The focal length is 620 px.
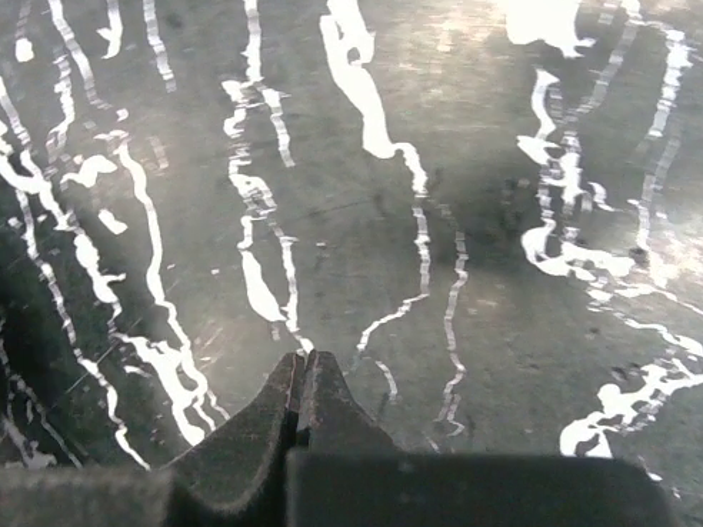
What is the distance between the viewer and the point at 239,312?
9.09 inches

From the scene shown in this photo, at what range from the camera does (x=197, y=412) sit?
0.25 meters

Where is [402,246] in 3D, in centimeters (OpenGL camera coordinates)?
(1.6, 0.5, -20.5)

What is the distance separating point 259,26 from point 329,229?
0.222 ft

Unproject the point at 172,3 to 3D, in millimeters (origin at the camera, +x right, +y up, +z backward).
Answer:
(-58, 84, -202)

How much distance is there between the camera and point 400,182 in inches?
7.81

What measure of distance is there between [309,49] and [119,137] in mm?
79

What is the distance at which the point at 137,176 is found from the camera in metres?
0.23

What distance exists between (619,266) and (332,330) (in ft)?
0.32

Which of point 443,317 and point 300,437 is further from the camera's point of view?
point 443,317

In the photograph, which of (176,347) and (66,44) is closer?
(66,44)

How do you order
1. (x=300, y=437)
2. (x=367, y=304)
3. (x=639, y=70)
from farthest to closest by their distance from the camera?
1. (x=367, y=304)
2. (x=639, y=70)
3. (x=300, y=437)

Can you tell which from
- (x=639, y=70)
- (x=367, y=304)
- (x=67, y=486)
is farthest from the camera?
(x=367, y=304)

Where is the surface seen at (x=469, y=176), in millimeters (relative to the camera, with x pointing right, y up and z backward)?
(36, 26, -192)

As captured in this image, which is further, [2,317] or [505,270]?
[2,317]

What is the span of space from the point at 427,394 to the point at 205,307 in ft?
0.29

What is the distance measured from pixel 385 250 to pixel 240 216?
5.3cm

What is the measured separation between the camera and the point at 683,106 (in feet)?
0.56

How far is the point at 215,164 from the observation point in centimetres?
21.5

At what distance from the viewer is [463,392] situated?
0.702ft

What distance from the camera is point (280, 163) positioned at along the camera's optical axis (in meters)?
0.21

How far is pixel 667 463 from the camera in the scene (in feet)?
0.66

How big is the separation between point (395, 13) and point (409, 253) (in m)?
0.07
